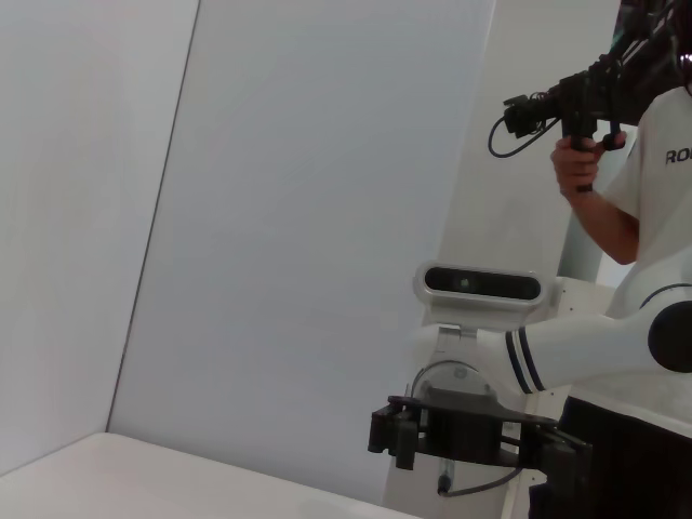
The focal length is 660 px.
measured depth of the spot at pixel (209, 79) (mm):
898
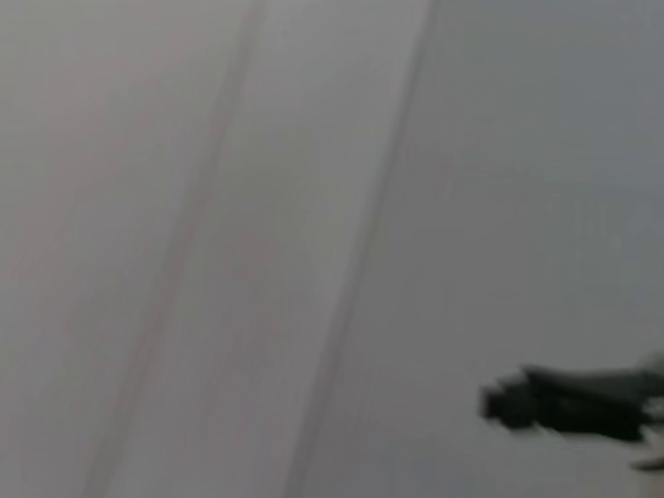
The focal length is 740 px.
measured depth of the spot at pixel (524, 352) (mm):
897
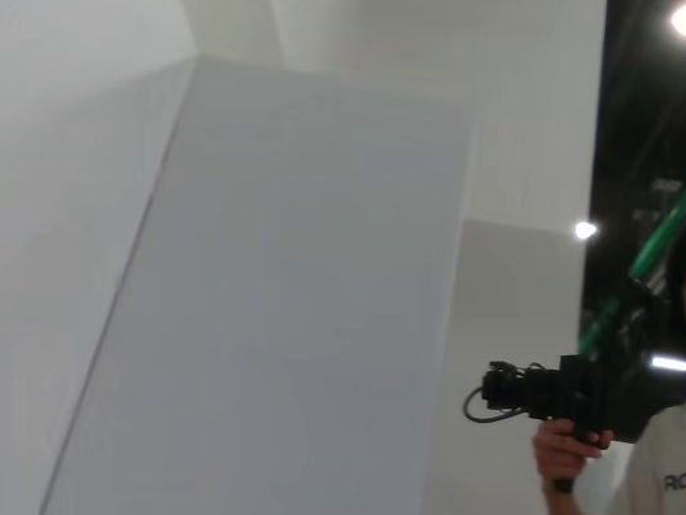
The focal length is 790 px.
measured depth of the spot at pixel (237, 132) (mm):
1045
